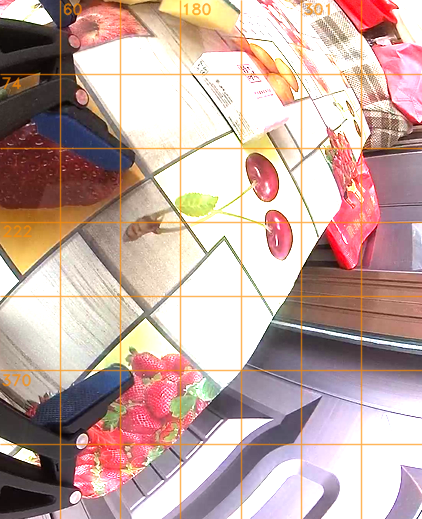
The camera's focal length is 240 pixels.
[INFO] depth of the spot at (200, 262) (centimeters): 13.3
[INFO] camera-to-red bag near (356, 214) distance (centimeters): 54.6
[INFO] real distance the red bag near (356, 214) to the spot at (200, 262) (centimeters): 59.2
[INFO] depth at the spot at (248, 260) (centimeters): 15.6
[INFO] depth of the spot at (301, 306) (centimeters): 33.8
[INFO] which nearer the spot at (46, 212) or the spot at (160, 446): spot at (46, 212)
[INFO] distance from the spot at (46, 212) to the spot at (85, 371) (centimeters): 7.7
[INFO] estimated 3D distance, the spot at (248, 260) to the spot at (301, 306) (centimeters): 22.7
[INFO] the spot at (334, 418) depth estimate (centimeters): 26.1
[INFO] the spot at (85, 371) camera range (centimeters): 9.2
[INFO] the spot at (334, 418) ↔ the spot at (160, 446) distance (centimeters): 29.7
